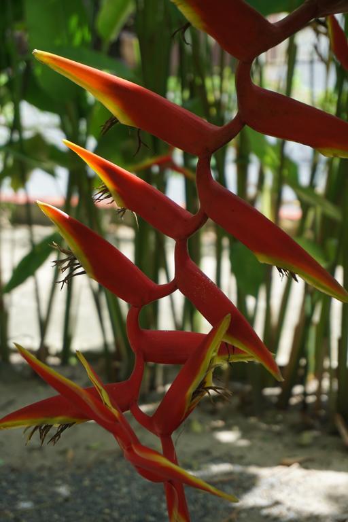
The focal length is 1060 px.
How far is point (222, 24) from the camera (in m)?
0.570
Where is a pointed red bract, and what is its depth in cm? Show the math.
Pixel: (141, 107)
Opposite edges: (32, 51), (221, 145)
Apparent size = √((221 − 32)² + (145 − 51)²) = 211 px
Real size ≈ 11.8 cm
Distance from the camera = focal length × real size / apparent size = 1060 × 11.8 / 211 = 59.3 cm
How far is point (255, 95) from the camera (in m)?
0.587
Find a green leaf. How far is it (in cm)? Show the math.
Pixel: (31, 262)
Opposite edges: (3, 293), (58, 233)
Apparent size = √((58 − 3)² + (293 − 233)²) = 81 px
Real size ≈ 11.3 cm
Distance from the camera = focal length × real size / apparent size = 1060 × 11.3 / 81 = 147.9 cm
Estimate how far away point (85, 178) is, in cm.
166.7
